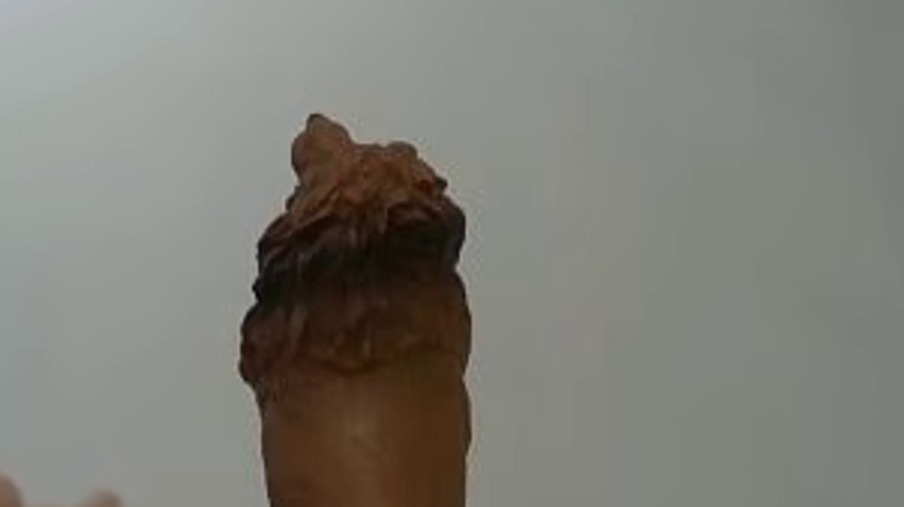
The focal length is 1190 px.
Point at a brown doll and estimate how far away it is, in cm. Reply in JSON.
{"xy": [355, 340], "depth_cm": 16.0}
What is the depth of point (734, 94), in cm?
41.7
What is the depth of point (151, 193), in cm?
37.2
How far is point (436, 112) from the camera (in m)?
0.406
